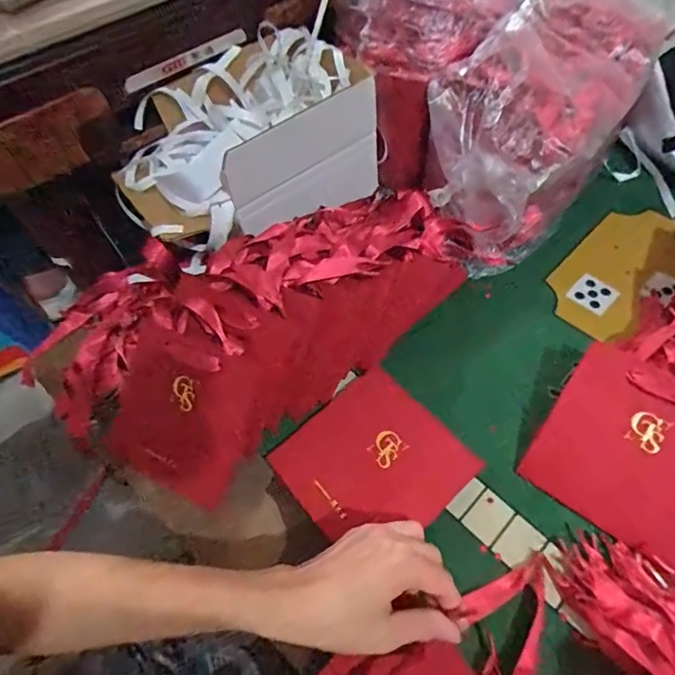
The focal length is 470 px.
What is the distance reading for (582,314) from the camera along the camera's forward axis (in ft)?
1.66

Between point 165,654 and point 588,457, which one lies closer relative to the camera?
point 588,457

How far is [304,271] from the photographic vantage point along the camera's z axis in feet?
1.47

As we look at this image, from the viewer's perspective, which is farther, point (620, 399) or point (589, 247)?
point (589, 247)

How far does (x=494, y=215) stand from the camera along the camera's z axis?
502 mm

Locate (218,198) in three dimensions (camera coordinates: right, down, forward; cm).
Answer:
(-11.7, -13.9, 46.9)

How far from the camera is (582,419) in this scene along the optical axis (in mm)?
408

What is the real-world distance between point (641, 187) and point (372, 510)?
528 mm

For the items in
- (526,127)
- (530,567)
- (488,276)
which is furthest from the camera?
(488,276)

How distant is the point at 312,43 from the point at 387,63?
8.4 cm

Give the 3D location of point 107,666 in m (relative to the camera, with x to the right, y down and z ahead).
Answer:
(-0.201, 0.288, 0.434)

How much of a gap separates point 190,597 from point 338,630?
0.10 m

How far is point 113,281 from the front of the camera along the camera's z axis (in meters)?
0.57

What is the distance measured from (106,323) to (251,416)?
21.5 cm

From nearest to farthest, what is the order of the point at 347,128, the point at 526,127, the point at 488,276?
the point at 526,127, the point at 347,128, the point at 488,276

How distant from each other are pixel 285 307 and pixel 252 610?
0.25 metres

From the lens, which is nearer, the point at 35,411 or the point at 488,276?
the point at 488,276

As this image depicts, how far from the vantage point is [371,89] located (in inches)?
18.62

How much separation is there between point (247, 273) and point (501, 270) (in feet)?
0.96

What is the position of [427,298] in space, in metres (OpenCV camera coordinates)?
(0.099, -0.044, 0.517)

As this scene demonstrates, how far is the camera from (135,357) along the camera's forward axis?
1.674ft

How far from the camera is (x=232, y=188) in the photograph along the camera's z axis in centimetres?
46.2

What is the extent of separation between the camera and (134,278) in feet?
1.86
